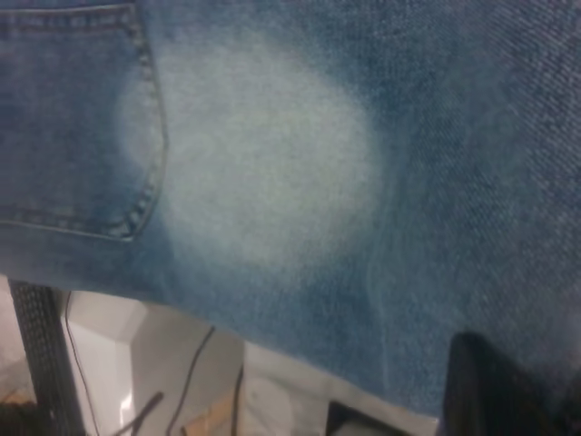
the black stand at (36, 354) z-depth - 42.4 inches
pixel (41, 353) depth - 42.2 inches
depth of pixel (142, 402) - 39.4 inches
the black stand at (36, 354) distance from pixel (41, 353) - 0.5 inches
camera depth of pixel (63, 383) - 42.3 inches
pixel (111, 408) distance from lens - 40.4 inches
